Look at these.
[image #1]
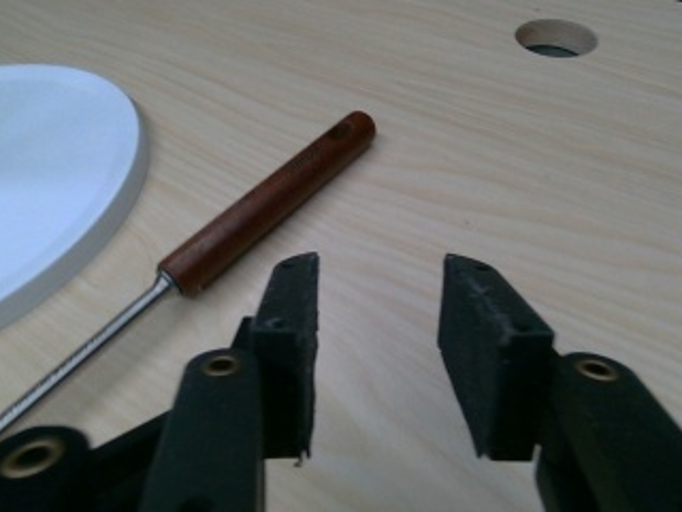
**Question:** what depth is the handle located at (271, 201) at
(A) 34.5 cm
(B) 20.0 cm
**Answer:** B

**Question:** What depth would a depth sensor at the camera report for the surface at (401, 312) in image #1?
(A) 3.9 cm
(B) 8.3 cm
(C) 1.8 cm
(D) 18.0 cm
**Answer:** D

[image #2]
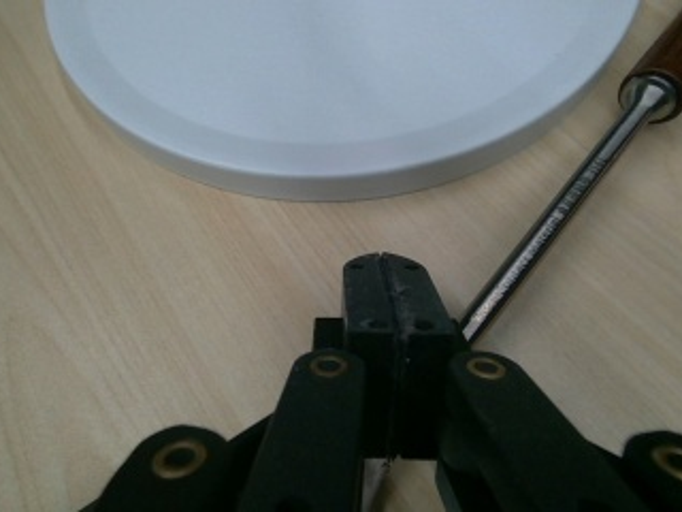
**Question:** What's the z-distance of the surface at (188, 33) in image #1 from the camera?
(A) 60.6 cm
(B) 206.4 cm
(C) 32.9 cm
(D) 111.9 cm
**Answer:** C

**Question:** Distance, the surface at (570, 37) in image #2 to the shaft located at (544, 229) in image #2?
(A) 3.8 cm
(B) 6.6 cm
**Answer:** B

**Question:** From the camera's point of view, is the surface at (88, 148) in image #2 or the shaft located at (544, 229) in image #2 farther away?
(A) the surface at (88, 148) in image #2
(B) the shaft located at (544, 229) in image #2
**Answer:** A

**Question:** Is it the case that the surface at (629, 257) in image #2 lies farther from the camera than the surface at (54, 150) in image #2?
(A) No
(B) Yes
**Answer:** A

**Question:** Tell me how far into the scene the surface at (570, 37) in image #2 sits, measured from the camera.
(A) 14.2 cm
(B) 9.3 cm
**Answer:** A

